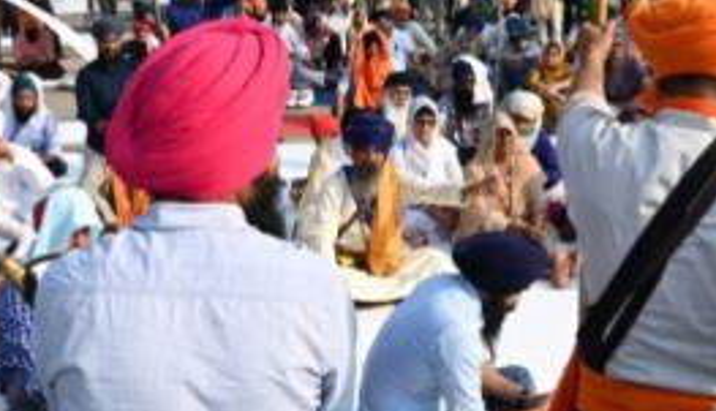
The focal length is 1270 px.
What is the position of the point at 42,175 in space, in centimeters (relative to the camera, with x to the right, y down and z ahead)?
(-181, -17, 726)

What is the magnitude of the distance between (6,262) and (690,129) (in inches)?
134

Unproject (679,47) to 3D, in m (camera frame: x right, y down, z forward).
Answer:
(0.56, -0.28, 2.25)

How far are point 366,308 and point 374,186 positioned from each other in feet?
2.10

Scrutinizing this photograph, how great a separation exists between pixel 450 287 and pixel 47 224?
2.56 metres

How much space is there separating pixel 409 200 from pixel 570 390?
4.96 meters

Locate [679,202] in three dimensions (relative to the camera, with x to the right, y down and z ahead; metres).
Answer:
(0.55, -0.01, 2.19)

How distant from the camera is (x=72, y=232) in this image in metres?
5.76

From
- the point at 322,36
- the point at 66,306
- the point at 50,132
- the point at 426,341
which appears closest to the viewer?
the point at 66,306

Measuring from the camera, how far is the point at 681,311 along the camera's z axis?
2.25 metres

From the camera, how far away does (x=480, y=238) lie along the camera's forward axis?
159 inches

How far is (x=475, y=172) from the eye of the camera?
7035mm

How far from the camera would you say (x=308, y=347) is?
174 centimetres

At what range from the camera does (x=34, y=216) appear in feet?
21.2

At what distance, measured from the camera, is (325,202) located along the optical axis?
657 centimetres

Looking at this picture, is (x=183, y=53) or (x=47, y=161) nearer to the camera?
(x=183, y=53)

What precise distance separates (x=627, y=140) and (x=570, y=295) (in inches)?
176

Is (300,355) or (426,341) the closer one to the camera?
(300,355)

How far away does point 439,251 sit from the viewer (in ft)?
23.8

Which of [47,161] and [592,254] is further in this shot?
[47,161]

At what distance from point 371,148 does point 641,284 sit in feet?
14.6

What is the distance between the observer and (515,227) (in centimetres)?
674

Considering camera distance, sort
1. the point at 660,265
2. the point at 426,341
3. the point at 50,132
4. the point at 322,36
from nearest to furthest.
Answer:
the point at 660,265 < the point at 426,341 < the point at 50,132 < the point at 322,36
